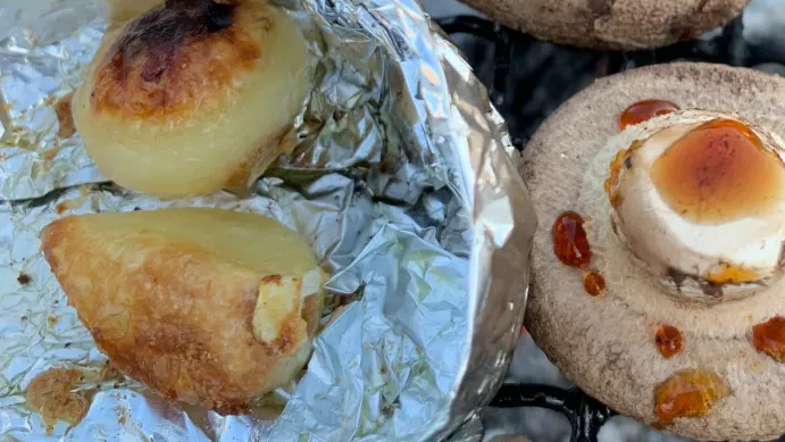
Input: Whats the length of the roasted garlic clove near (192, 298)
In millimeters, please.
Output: ~31 mm
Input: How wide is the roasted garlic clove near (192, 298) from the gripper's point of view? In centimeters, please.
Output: ~2.1 cm
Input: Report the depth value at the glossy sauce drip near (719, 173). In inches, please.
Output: ~5.7 in
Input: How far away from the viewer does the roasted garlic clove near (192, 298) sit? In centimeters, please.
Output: ~15.2 cm
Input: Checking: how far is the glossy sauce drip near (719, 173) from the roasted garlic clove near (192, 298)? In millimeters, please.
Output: ~57 mm
